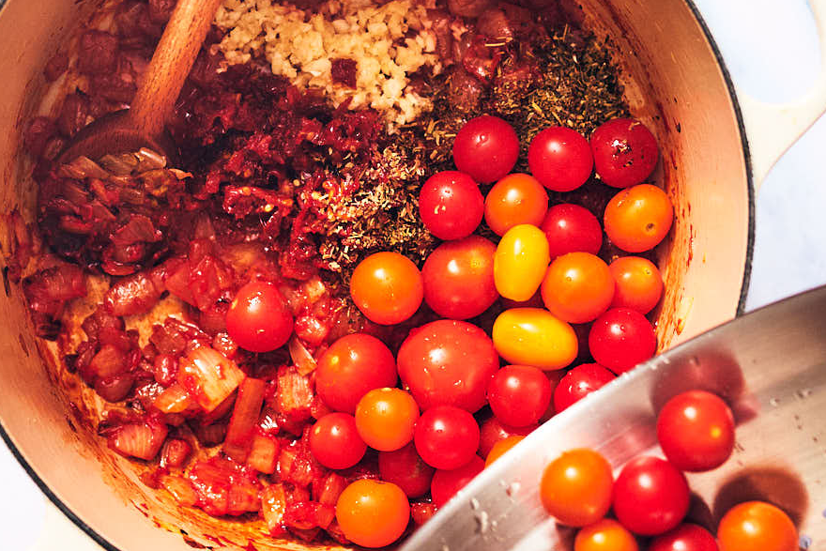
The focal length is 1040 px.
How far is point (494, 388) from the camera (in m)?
0.357
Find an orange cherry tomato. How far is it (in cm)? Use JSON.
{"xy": [757, 544], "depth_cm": 27.3}
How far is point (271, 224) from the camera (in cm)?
37.0
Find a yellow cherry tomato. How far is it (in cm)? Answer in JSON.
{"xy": [534, 338], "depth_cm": 35.6}
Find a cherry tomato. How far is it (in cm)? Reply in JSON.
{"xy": [448, 364], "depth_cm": 35.7}
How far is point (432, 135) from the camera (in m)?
0.375
